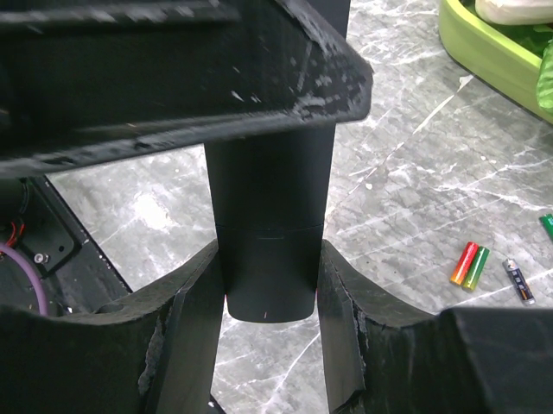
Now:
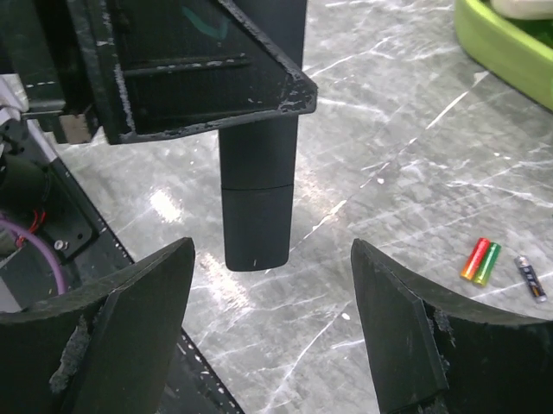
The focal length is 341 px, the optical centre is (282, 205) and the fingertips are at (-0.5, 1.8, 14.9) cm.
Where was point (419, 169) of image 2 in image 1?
[407, 174]
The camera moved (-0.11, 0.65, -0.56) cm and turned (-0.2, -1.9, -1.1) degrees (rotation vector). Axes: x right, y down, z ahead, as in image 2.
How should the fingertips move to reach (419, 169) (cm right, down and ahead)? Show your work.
In image 1: (407, 174)
Lens distortion: small
With the camera's turn undone = (407, 174) rotated by (0.2, 1.9, 1.1) degrees = (421, 175)
Disparity in y = 175 − 169 = 6 px, too small to triangulate
Depth ≈ 35.4 cm
Right of the camera = (x − centre x) × depth / focal length = (419 − 282) × 35.4 / 341 = 14.2 cm
Down from the camera = (y − centre y) × depth / focal length = (169 − 205) × 35.4 / 341 = -3.7 cm
From the fingertips = (right, down, depth) − fingertips = (14.2, -3.7, 35.4) − (-0.5, 1.8, 14.9) = (14.7, -5.5, 20.5) cm
Between the fingers? no
